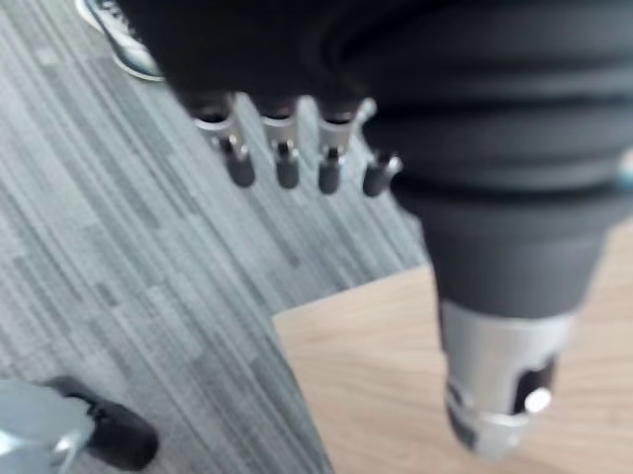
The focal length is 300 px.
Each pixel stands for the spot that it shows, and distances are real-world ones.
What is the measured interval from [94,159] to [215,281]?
0.319 meters

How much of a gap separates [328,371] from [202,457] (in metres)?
0.268

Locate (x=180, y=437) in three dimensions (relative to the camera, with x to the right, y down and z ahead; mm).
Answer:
(-235, 319, 495)

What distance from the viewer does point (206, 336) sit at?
0.565m

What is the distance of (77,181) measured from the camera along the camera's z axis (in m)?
0.540

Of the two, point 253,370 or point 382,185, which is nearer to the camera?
point 382,185

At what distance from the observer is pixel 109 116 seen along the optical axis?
606 millimetres

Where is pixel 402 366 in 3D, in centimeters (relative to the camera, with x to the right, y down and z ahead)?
(8.5, 13.2, 32.4)

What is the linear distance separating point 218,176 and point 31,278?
1.224ft

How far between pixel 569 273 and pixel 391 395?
1.182ft

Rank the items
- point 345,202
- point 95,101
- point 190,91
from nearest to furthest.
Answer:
point 190,91 < point 95,101 < point 345,202

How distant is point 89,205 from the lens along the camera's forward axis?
537 mm

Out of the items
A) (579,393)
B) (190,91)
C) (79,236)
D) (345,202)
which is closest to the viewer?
(190,91)

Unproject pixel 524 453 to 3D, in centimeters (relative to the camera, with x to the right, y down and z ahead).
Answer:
(16.1, 16.7, 23.7)

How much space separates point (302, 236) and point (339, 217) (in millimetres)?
142

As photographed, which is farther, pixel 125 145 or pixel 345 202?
pixel 345 202

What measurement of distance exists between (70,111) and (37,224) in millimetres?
237

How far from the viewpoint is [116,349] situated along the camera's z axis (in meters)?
0.489

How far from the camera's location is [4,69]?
53.2 centimetres

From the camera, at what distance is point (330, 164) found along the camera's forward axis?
14.3 cm

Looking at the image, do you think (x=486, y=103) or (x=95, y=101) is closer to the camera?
(x=486, y=103)

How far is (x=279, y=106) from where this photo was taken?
10.7cm

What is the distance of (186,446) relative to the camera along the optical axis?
495mm
